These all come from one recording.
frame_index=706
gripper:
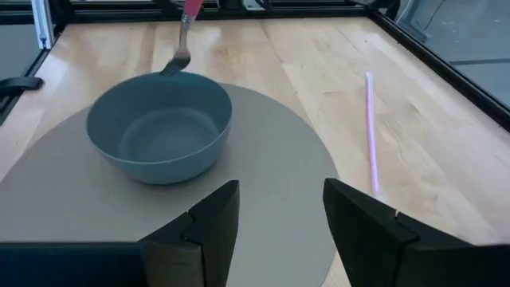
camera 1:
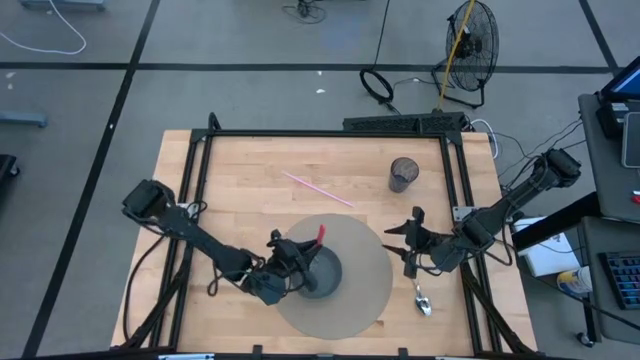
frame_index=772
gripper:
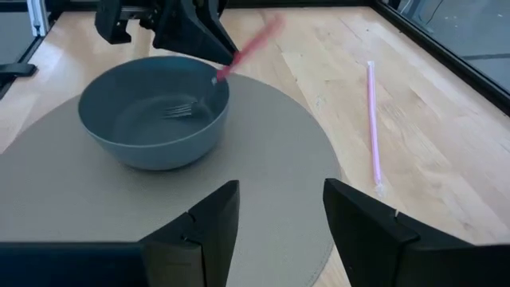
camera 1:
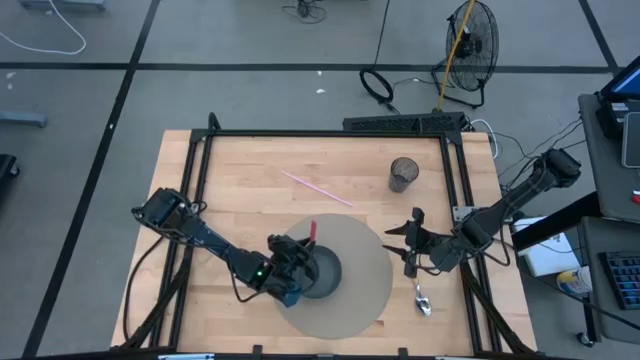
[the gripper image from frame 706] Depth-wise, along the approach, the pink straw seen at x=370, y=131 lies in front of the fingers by 274 mm.
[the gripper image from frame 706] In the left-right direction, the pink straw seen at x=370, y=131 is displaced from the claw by 162 mm right.
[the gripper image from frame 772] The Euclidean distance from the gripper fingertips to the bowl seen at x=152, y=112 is 294 mm.
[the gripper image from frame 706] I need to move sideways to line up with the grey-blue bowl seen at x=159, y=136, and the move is 141 mm left.
